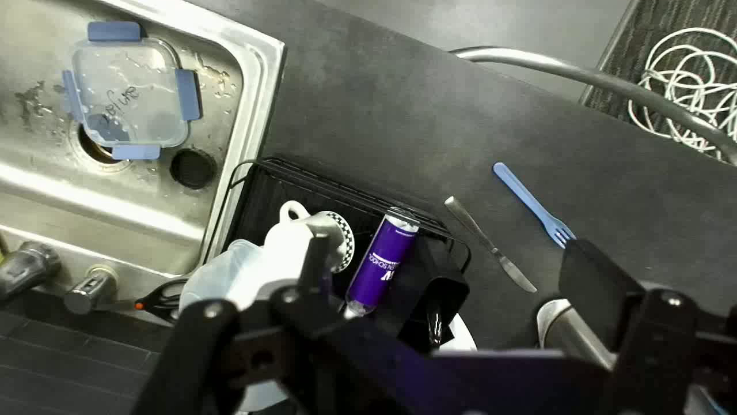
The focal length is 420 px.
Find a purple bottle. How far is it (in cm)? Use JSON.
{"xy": [383, 263], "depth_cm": 56.0}
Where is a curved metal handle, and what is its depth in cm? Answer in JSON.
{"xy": [552, 64], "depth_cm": 62.8}
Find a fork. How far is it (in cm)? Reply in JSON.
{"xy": [530, 202], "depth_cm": 62.6}
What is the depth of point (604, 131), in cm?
59.3
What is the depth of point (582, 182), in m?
0.619
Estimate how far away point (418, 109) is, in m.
0.579
